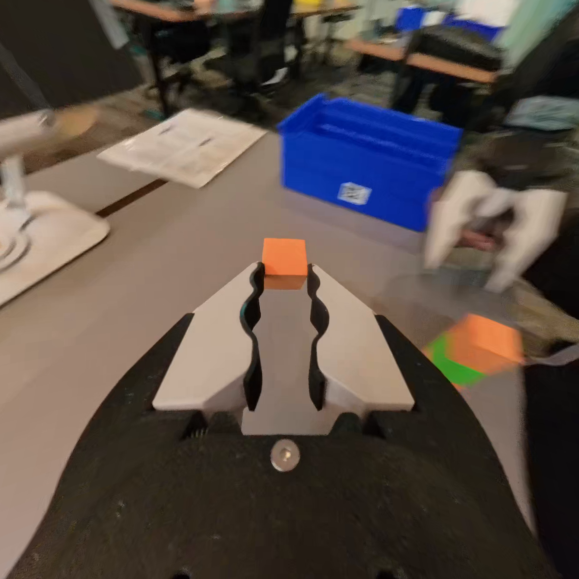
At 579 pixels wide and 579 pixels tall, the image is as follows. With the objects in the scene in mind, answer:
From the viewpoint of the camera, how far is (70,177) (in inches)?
15.95

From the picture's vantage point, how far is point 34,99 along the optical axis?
0.721ft

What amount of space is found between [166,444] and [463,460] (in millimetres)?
66

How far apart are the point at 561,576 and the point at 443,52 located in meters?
1.680

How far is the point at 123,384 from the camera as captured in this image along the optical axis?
68 mm

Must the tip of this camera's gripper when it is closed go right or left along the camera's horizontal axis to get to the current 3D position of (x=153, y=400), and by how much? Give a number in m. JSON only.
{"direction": "left", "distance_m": 0.036}

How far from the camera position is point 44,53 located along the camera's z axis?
0.221 metres

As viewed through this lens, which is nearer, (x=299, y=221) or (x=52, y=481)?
(x=52, y=481)

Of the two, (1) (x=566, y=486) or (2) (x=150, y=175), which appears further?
(2) (x=150, y=175)

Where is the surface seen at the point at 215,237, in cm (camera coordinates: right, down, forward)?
(-11.0, -7.7, 36.1)

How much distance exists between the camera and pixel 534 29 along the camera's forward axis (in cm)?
354.1

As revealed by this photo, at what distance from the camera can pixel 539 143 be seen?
0.213 m

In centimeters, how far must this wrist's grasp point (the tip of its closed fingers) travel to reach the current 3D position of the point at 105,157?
50.6

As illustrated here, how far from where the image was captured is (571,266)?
27.6cm

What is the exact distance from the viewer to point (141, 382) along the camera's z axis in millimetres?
69

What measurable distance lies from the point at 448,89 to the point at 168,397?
228.7 cm

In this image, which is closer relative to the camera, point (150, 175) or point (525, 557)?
point (525, 557)

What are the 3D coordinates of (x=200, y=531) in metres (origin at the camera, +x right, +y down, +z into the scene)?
(-0.015, 0.040, 0.041)

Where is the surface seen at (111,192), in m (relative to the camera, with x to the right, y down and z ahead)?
(-0.288, -0.157, 0.394)

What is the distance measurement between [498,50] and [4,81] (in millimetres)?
1720

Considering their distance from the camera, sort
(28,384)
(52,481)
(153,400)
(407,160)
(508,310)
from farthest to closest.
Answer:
(407,160), (508,310), (28,384), (52,481), (153,400)

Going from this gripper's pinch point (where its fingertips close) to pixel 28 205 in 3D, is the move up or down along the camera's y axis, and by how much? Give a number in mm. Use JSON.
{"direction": "up", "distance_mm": 106}

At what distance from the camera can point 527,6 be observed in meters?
3.457

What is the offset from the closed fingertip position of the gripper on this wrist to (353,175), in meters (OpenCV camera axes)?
(0.103, -0.167, 0.236)

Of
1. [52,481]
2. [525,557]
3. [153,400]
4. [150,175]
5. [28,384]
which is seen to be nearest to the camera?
[525,557]

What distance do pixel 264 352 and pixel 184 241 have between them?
0.203 m

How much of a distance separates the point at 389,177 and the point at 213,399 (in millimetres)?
401
